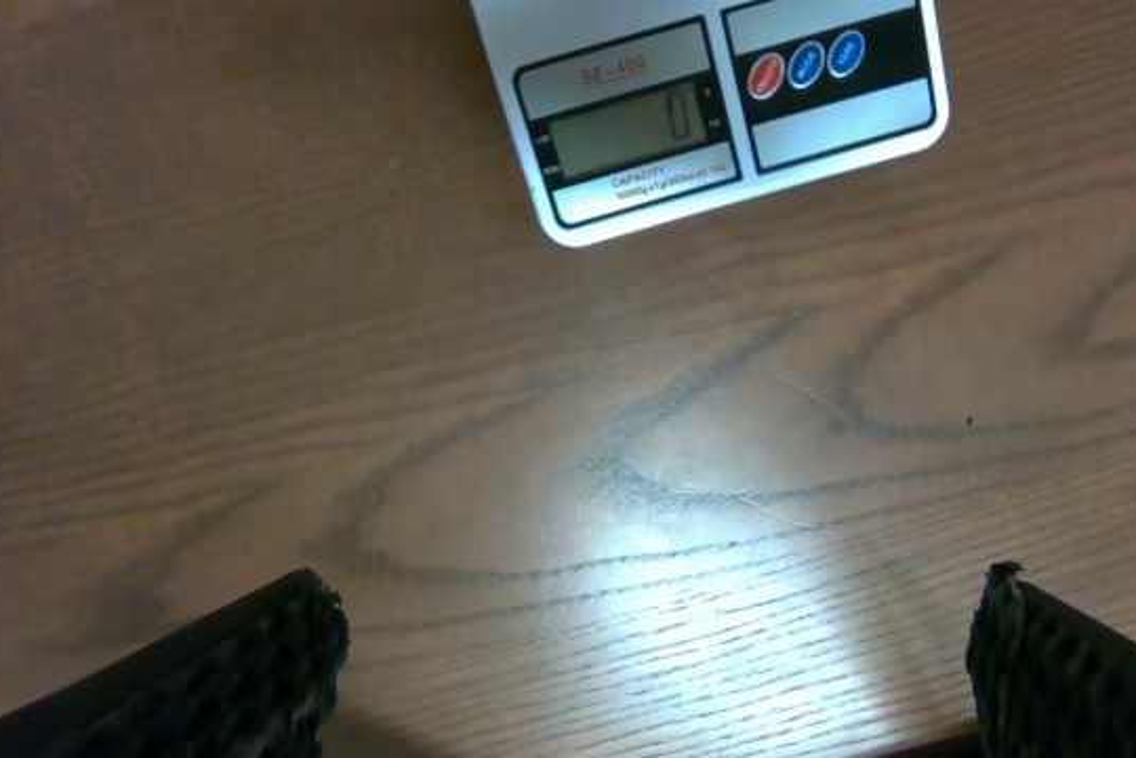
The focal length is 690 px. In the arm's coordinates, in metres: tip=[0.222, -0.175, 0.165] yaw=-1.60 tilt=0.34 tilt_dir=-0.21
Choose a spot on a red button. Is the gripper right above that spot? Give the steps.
Red button: pixel (768, 72)
Going straight down, the gripper lands at: (631, 413)
Error right in the picture ≈ 0.046 m
Error up in the picture ≈ 0.122 m
Picture right, in the arm's axes = (cos(yaw), sin(yaw)) = (cos(-1.60), sin(-1.60)) = (-0.029, -1.000)
Picture up, in the arm's axes = (-sin(yaw), cos(yaw)) = (1.000, -0.029)
Move = error right * picture right + error up * picture up = 0.046 * (-0.029, -1.000) + 0.122 * (1.000, -0.029) = (0.121, -0.050) m
Goal = tip + move = (0.222, -0.175) + (0.121, -0.050) = (0.343, -0.225) m
Length of the move = sqrt(0.121^2 + (-0.050)^2) = 0.131 m
Lined up (within 0.02 m)? 0.131 >= 0.02, so no
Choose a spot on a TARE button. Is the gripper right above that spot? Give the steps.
TARE button: pixel (848, 49)
Going straight down, the gripper lands at: (631, 413)
Error right in the picture ≈ 0.074 m
Error up in the picture ≈ 0.130 m
Picture right, in the arm's axes = (cos(yaw), sin(yaw)) = (cos(-1.60), sin(-1.60)) = (-0.029, -1.000)
Picture up, in the arm's axes = (-sin(yaw), cos(yaw)) = (1.000, -0.029)
Move = error right * picture right + error up * picture up = 0.074 * (-0.029, -1.000) + 0.130 * (1.000, -0.029) = (0.128, -0.078) m
Goal = tip + move = (0.222, -0.175) + (0.128, -0.078) = (0.350, -0.253) m
Length of the move = sqrt(0.128^2 + (-0.078)^2) = 0.150 m
Lined up (within 0.02 m)? 0.150 >= 0.02, so no
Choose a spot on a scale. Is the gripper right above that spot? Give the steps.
Scale: pixel (693, 104)
Going straight down, the gripper lands at: (631, 413)
Error right in the picture ≈ 0.021 m
Error up in the picture ≈ 0.112 m
Picture right, in the arm's axes = (cos(yaw), sin(yaw)) = (cos(-1.60), sin(-1.60)) = (-0.029, -1.000)
Picture up, in the arm's axes = (-sin(yaw), cos(yaw)) = (1.000, -0.029)
Move = error right * picture right + error up * picture up = 0.021 * (-0.029, -1.000) + 0.112 * (1.000, -0.029) = (0.111, -0.024) m
Goal = tip + move = (0.222, -0.175) + (0.111, -0.024) = (0.333, -0.199) m
Length of the move = sqrt(0.111^2 + (-0.024)^2) = 0.114 m
Lined up (within 0.02 m)? 0.114 >= 0.02, so no
